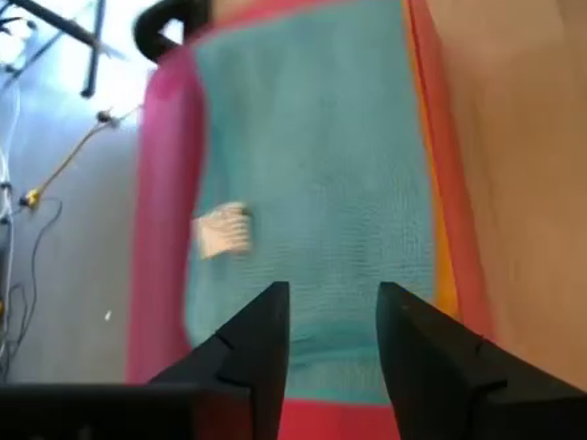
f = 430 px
How do the surface at x=234, y=325 and the surface at x=261, y=160 compare, which is closer to the camera? Answer in a sentence.
Of the surface at x=234, y=325 and the surface at x=261, y=160, nearest the camera position is the surface at x=234, y=325.
How much distance lies between the surface at x=83, y=324 and the surface at x=546, y=190, point to point, in centimetres? Answer in a sentence.
From the surface at x=83, y=324 to the surface at x=546, y=190 it is 215.1 centimetres.
How far away does the surface at x=76, y=194 sit from the point where this was shot, in centimetres? Answer in a sentence.
The z-distance from the camera to the surface at x=76, y=194 is 232.6 centimetres.
The surface at x=361, y=358 vs the surface at x=83, y=324, which is nearer the lens? Answer in a sentence.
Between the surface at x=83, y=324 and the surface at x=361, y=358, the nearer to the camera turns out to be the surface at x=361, y=358.
Depth of the surface at x=546, y=190 from the viewer, in centimetres? Tell me briefly.
The surface at x=546, y=190 is at a depth of 19.4 centimetres.
Camera distance of the surface at x=5, y=227, in centimetres? Tell me briefly.
The scene depth at the surface at x=5, y=227 is 280.6 centimetres.
In the actual world, the surface at x=261, y=160 is how far from the surface at x=5, y=227, in centimetres? Answer in a sentence.
The 3D distance between the surface at x=261, y=160 and the surface at x=5, y=227 comes to 322.0 centimetres.
